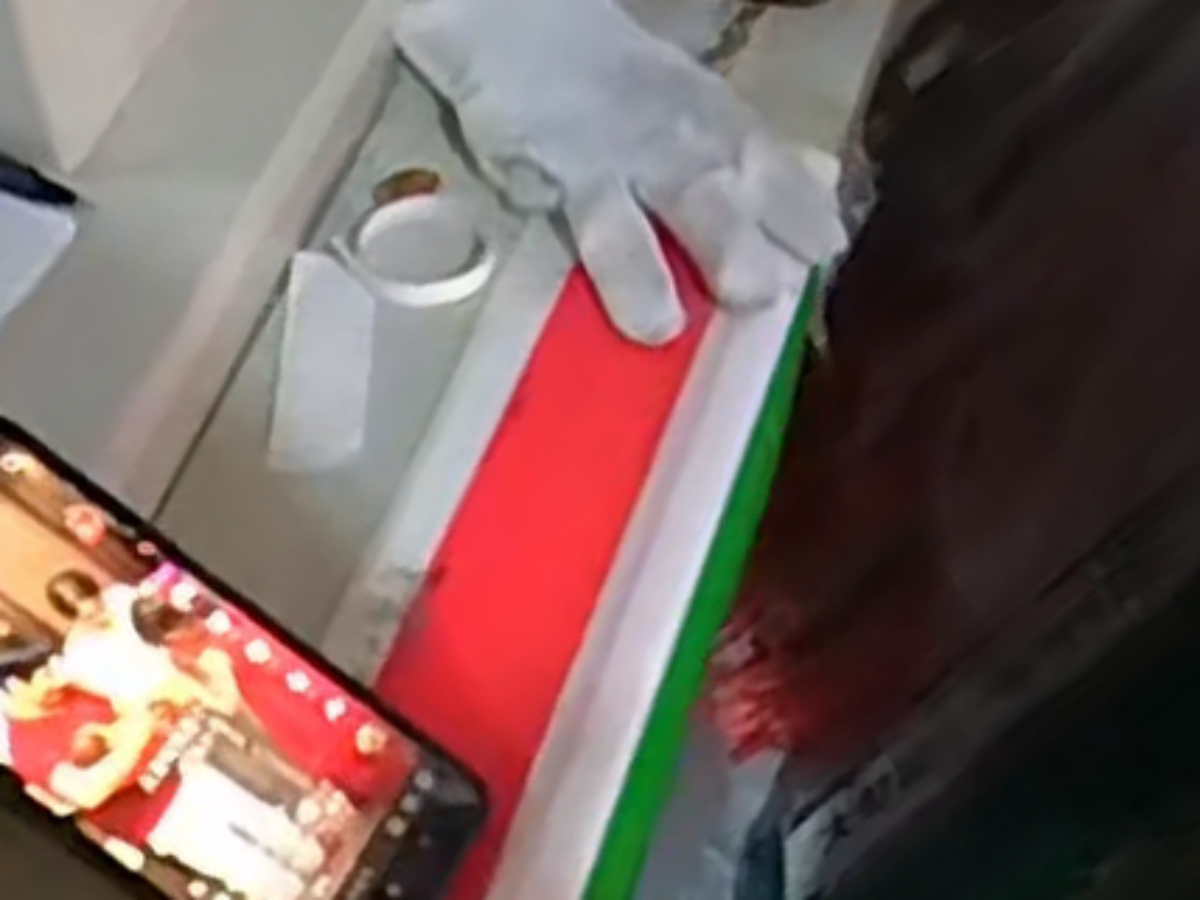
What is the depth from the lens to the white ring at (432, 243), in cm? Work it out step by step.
Edges: (351, 254), (497, 253)
Real size across the line of sight ≈ 4.7 cm
Size in the image = √((497 - 351)² + (254 - 253)²) = 146 px
Focal length ≈ 1810 px
Distance = focal length × real size / size in the image = 1810 × 4.7 / 146 = 58.3 cm
